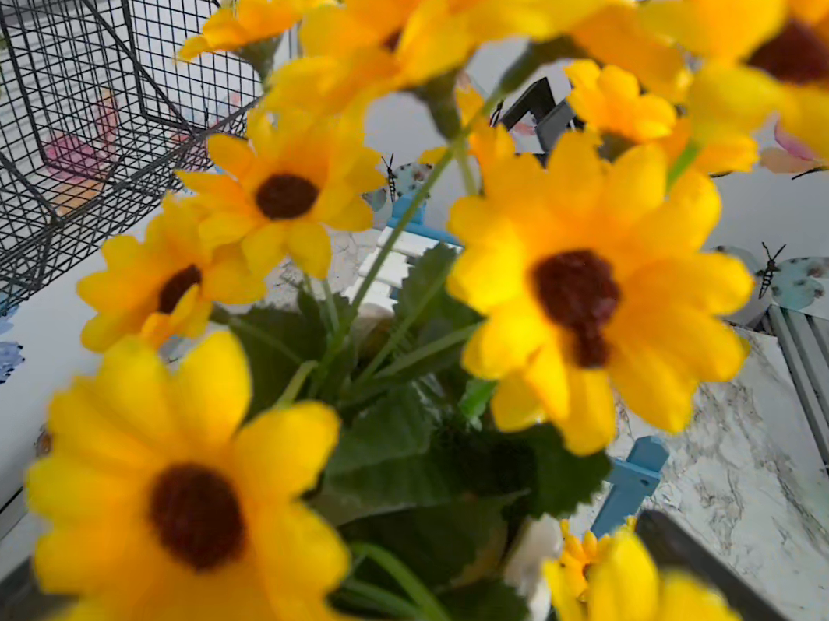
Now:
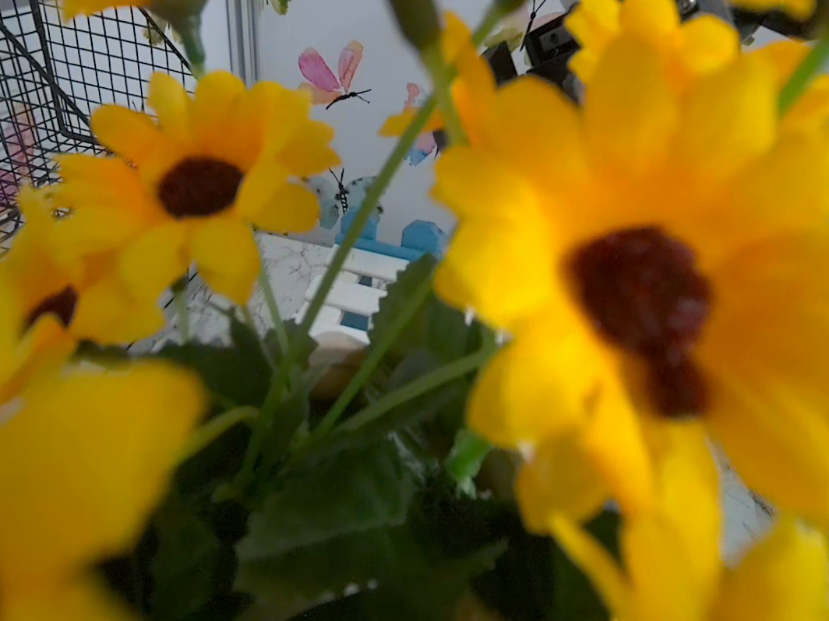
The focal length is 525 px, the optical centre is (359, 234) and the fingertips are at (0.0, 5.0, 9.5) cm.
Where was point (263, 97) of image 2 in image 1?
[330, 132]
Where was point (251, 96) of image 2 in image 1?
[320, 129]
